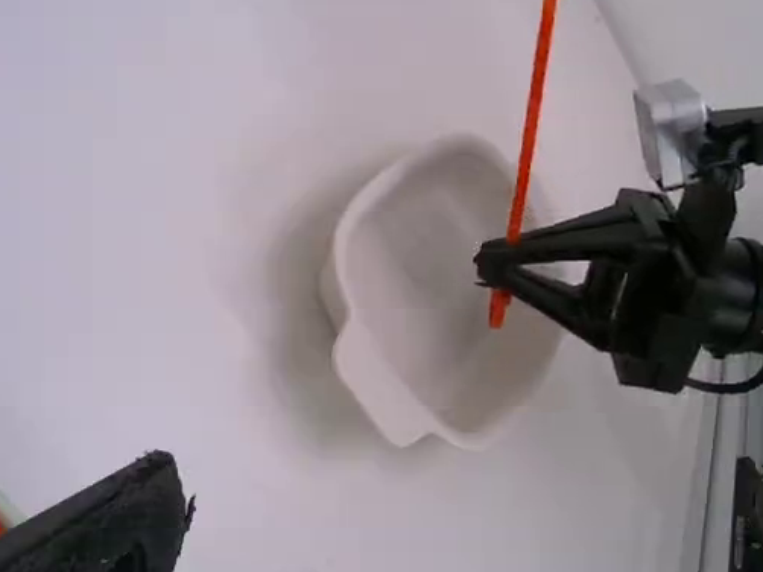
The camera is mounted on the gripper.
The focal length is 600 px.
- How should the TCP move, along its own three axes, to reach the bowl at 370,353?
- left 44 mm, down 73 mm, forward 142 mm
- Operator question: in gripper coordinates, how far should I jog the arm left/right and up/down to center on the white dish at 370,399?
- left 42 mm, down 86 mm
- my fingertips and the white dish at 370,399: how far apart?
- 160 mm
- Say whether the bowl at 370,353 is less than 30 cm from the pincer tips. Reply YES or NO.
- YES
